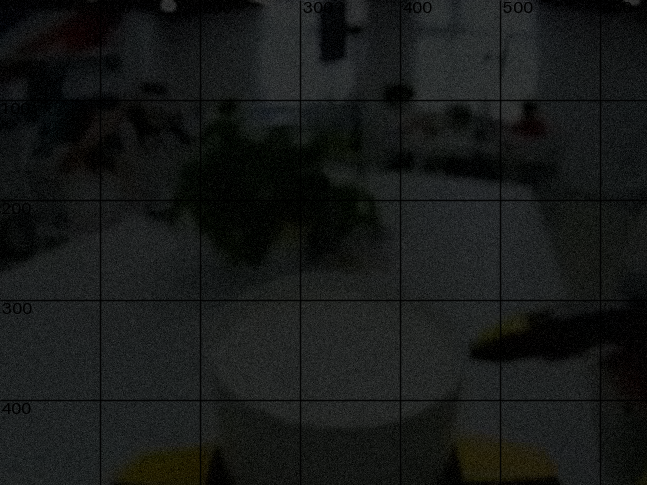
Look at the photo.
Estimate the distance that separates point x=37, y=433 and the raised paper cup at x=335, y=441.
0.54 meters

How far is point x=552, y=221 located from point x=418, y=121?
1.64 meters

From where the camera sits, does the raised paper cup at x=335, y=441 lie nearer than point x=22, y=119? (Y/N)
Y

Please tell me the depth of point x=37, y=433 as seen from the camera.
0.43 meters

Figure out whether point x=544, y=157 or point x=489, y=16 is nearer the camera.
Point x=544, y=157

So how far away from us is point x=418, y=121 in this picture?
3.99 meters

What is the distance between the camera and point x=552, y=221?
3.99 meters

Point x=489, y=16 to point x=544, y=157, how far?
2.55 meters

